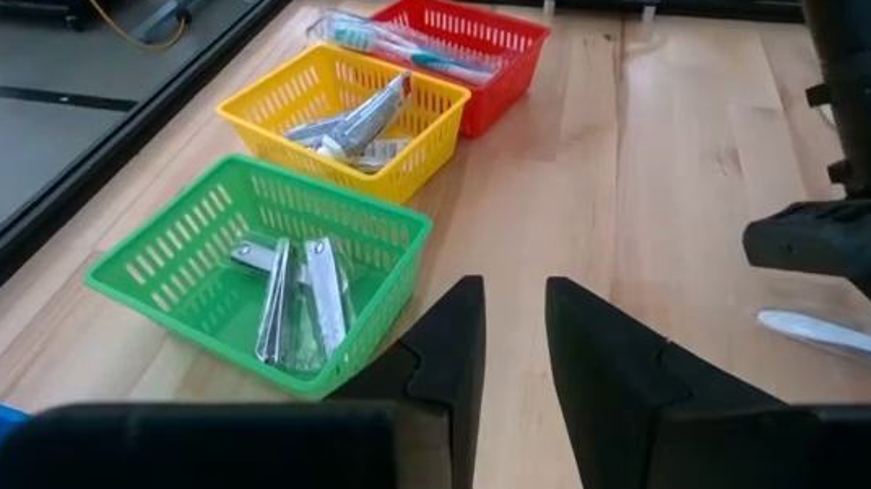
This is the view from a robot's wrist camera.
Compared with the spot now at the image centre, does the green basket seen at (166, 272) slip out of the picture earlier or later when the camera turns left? Later.
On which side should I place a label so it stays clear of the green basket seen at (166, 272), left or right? Right.
